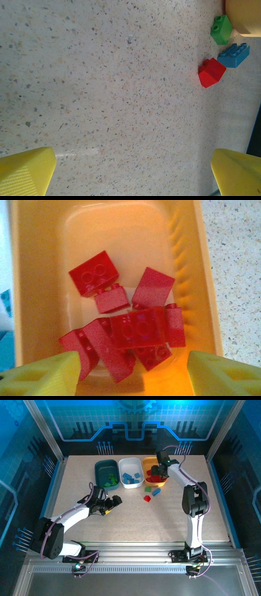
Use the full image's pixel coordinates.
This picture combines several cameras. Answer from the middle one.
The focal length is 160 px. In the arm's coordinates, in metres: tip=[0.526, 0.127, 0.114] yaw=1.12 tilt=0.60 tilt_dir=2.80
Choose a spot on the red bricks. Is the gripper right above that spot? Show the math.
Red bricks: at (136, 331)
Spot straight below the gripper: (137, 345)
Error right in the image: about -0.001 m
Error up in the image: about 0.013 m
Image right, in the arm's axes = (cos(yaw), sin(yaw)) = (cos(1.12), sin(1.12)) = (0.436, 0.900)
Image up, in the arm's axes = (-sin(yaw), cos(yaw)) = (-0.900, 0.436)
Move = error right * image right + error up * image up = -0.001 * (0.436, 0.900) + 0.013 * (-0.900, 0.436) = (-0.012, 0.005) m
Goal = tip + move = (0.526, 0.127) + (-0.012, 0.005) = (0.514, 0.132) m
Length of the move = sqrt((-0.012)^2 + 0.005^2) = 0.013 m
Lined up (within 0.02 m)? 0.013 < 0.02, so yes
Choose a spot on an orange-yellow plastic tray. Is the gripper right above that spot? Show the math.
Orange-yellow plastic tray: at (203, 273)
Spot straight below the gripper: (137, 345)
Error right in the image: about 0.055 m
Error up in the image: about 0.058 m
Image right, in the arm's axes = (cos(yaw), sin(yaw)) = (cos(1.12), sin(1.12)) = (0.436, 0.900)
Image up, in the arm's axes = (-sin(yaw), cos(yaw)) = (-0.900, 0.436)
Move = error right * image right + error up * image up = 0.055 * (0.436, 0.900) + 0.058 * (-0.900, 0.436) = (-0.028, 0.075) m
Goal = tip + move = (0.526, 0.127) + (-0.028, 0.075) = (0.498, 0.202) m
Length of the move = sqrt((-0.028)^2 + 0.075^2) = 0.080 m
Lined up (within 0.02 m)? 0.080 >= 0.02, so no
